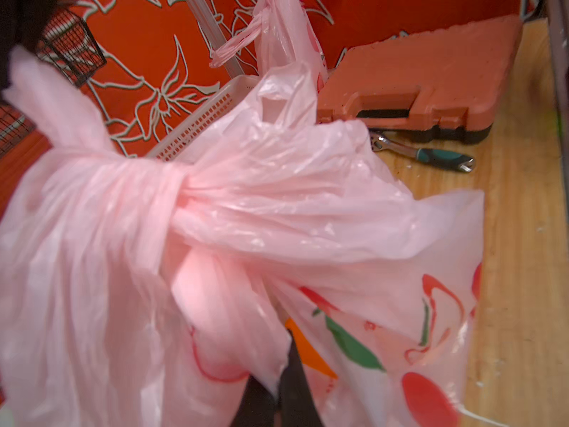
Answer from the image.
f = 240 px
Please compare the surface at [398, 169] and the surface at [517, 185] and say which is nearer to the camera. surface at [517, 185]
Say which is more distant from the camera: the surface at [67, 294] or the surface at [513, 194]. surface at [513, 194]
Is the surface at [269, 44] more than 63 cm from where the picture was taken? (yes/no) No.
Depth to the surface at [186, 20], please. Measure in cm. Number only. 65.8
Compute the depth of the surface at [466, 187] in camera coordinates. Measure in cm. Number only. 29.0
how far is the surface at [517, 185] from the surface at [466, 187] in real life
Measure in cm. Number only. 4.6
